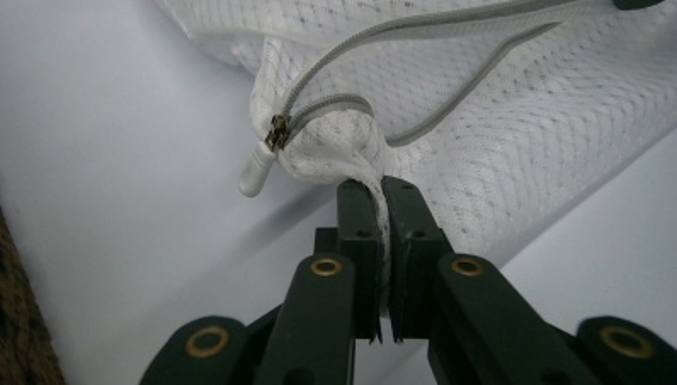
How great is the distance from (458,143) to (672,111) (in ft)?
0.323

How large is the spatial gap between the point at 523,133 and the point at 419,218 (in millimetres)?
67

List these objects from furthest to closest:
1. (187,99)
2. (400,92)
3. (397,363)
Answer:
(187,99) → (400,92) → (397,363)

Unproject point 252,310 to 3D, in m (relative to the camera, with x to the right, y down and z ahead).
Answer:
(-0.029, 0.040, 0.124)

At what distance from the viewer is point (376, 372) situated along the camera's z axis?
0.114 m

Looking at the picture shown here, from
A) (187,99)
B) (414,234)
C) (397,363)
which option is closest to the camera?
(414,234)

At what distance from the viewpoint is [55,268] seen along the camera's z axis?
0.445ft

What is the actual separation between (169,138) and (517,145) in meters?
0.141

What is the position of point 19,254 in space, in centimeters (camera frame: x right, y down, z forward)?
(-12.1, 2.4, 13.9)

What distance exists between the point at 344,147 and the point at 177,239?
7.7cm

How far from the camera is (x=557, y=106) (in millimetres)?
144

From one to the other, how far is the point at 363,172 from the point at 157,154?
103 millimetres

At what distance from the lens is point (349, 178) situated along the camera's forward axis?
10.6 cm

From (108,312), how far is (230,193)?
0.192ft

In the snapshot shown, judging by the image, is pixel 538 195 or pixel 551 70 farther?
pixel 551 70

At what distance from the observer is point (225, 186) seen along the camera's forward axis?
0.149 metres

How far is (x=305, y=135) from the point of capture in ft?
0.340

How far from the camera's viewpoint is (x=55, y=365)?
0.375ft

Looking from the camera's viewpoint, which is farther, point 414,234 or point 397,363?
point 397,363

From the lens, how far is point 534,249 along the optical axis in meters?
0.128

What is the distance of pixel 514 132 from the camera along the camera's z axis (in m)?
0.125

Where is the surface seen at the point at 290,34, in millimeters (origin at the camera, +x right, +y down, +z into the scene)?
(-17, -54, 125)

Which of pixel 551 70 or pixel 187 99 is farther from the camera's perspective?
pixel 187 99
